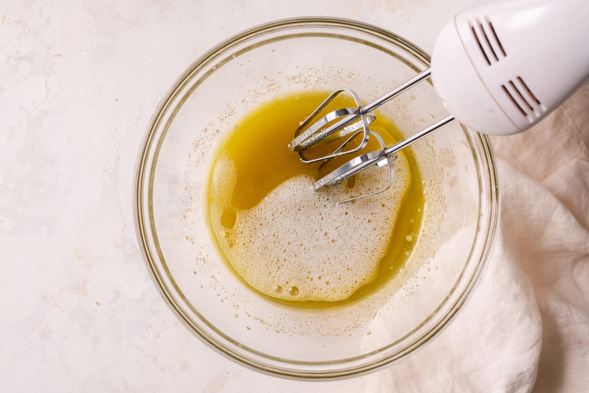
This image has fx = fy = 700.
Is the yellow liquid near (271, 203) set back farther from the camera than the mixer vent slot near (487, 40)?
Yes.

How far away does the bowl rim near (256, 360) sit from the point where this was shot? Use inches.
19.3

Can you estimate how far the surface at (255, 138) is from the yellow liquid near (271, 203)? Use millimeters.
51

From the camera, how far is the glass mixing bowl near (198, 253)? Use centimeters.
51.5

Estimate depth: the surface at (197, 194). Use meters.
0.522

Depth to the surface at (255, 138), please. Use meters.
0.531

